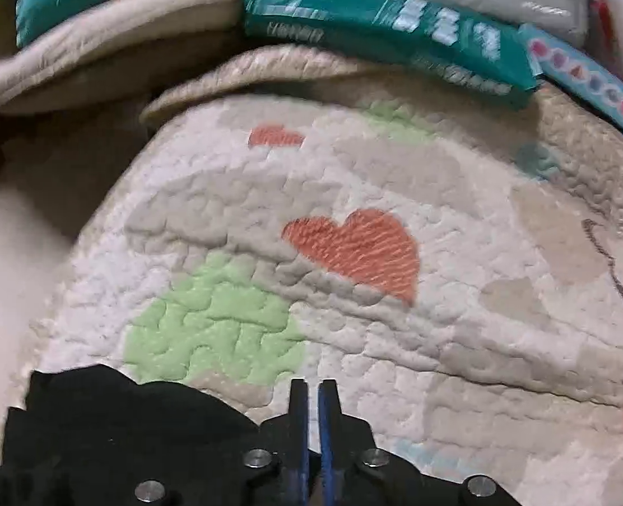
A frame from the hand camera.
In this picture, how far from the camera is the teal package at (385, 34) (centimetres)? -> The estimated depth of the teal package at (385, 34) from the camera is 28.6 centimetres.
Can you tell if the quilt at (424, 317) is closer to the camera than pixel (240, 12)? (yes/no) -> yes
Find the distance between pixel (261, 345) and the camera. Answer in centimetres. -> Along the camera's viewing axis, pixel (261, 345) is 18.4 centimetres out.
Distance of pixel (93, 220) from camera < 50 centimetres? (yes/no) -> yes
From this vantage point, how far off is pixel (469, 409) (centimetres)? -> The distance from the camera to pixel (469, 409) is 17.6 centimetres.
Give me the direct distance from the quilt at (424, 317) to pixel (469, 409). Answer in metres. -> The estimated distance from pixel (469, 409) to the quilt at (424, 317) is 0.065 metres.
